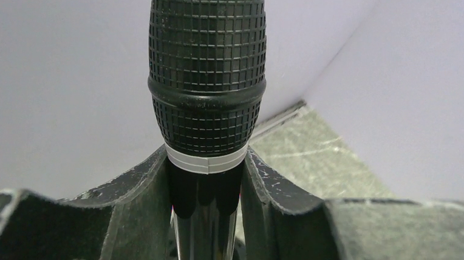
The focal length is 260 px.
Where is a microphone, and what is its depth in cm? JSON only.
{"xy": [207, 20], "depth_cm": 7.9}
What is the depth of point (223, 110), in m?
0.091
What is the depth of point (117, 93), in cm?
30.2
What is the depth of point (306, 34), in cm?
48.3
